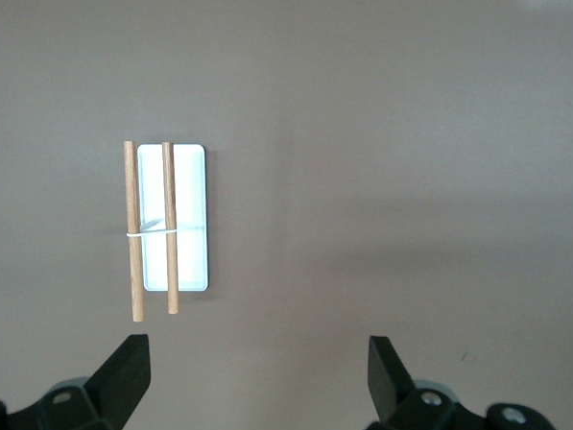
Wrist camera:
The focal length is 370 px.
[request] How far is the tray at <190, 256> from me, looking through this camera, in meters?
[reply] Looks like 0.622 m.
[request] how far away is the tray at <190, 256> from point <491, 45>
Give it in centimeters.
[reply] Somewhere around 59.7 cm.
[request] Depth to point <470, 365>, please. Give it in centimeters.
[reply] Its depth is about 66.1 cm.
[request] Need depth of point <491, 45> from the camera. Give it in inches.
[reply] 23.4 in, roughly.
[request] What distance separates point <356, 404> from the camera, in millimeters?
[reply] I'd say 666 mm.
